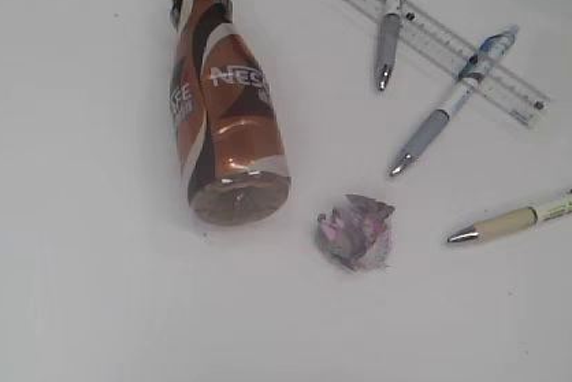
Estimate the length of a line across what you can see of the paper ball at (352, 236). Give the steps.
True size ≈ 4.5 cm
Edges: (349, 270), (357, 195)
Size in the image = sqrt((357 - 349)^2 + (270 - 195)^2) = 75 px
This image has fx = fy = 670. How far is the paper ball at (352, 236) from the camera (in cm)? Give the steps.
Distance from the camera = focal length * true size / size in the image = 670 * 4.5 / 75 = 40.2 cm
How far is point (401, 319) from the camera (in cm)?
38.1
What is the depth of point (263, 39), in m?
0.439
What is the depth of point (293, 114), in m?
0.421
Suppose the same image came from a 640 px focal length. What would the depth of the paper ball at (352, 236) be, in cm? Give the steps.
Distance from the camera = focal length * true size / size in the image = 640 * 4.5 / 75 = 38.4 cm
